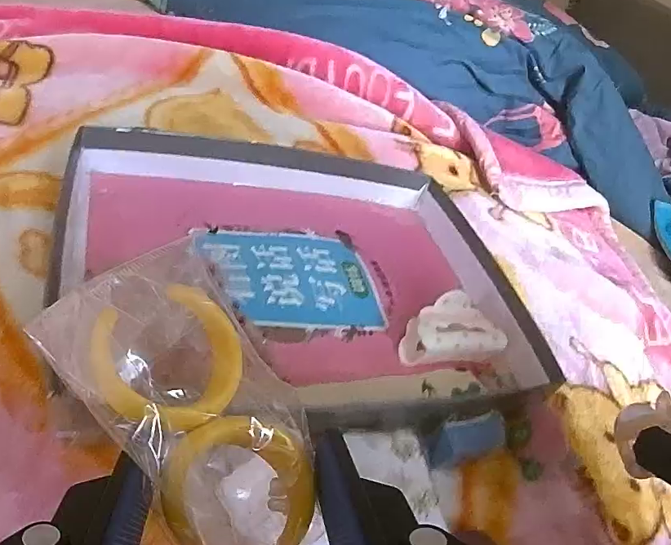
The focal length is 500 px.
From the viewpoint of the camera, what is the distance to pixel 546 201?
1.938 feet

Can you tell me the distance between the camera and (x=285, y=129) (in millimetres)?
491

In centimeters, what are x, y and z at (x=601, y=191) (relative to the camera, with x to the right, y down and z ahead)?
(43.3, -13.7, 72.4)

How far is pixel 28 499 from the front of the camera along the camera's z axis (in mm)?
160

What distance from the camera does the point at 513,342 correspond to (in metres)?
0.349

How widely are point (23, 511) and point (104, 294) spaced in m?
0.125

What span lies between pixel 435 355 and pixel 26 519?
23.7 centimetres

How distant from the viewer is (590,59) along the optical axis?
64.7 centimetres

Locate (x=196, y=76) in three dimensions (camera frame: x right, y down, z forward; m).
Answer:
(-0.143, -0.218, 0.508)

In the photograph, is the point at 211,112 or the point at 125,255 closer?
the point at 125,255

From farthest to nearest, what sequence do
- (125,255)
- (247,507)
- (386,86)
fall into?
(386,86)
(125,255)
(247,507)

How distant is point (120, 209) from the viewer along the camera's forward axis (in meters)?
0.315

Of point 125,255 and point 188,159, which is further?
point 188,159

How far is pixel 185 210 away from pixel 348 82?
1.026ft

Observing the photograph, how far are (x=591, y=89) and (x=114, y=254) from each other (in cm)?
70.6

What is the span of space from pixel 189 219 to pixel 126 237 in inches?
1.94

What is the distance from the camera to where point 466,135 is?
581mm

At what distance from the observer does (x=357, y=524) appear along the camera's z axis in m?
0.079

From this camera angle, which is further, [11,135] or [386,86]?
[386,86]

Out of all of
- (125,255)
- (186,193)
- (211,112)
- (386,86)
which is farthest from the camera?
(386,86)

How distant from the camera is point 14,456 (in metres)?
0.172

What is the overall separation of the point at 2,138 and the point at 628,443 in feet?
1.502

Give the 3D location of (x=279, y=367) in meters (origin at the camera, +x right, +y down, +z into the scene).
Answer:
(-0.030, 0.051, 0.267)
